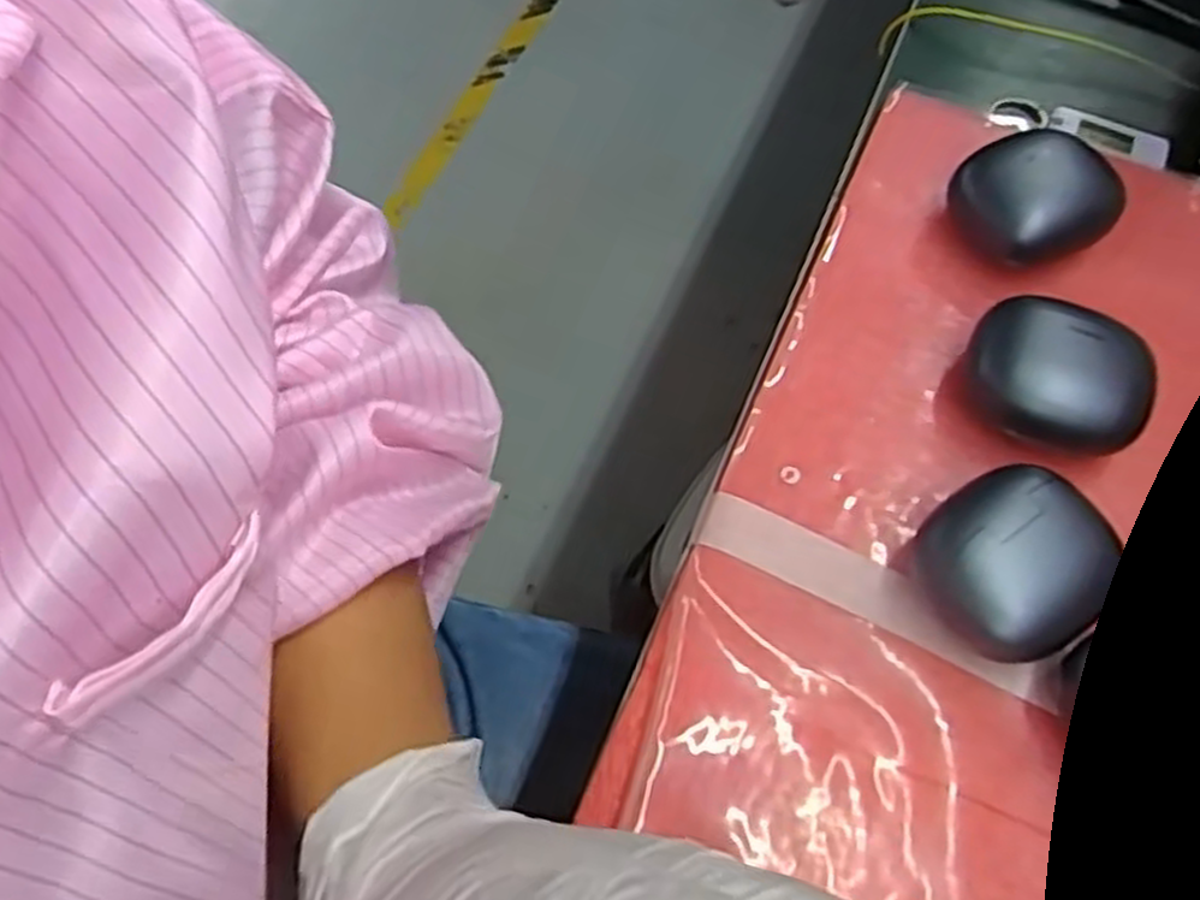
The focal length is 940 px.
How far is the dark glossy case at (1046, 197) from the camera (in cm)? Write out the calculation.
Edge pixels: (945, 198), (1126, 198)
True span ~ 6.6 cm
Apparent span = 1126 - 945 = 181 px
Depth = focal length * true span / apparent span = 940 * 6.6 / 181 = 34.3 cm
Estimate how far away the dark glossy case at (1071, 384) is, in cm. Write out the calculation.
Edge pixels: (962, 374), (1156, 374)
True span ~ 6.3 cm
Apparent span = 1156 - 962 = 194 px
Depth = focal length * true span / apparent span = 940 * 6.3 / 194 = 30.5 cm
